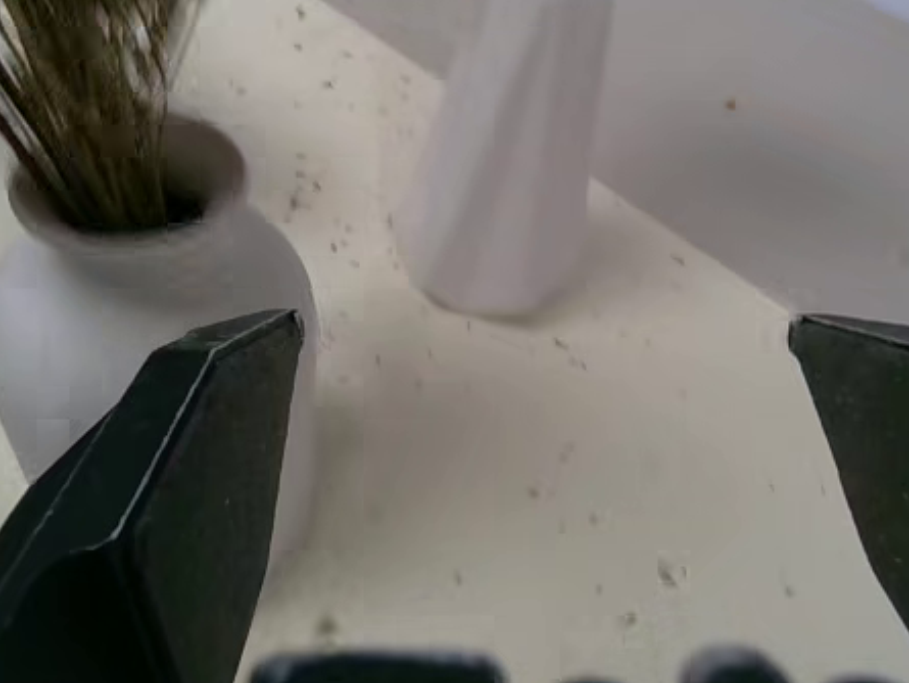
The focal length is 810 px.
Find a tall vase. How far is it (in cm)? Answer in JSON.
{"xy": [491, 223], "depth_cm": 30.2}
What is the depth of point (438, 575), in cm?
24.8
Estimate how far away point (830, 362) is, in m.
0.096
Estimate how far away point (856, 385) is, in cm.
8.9
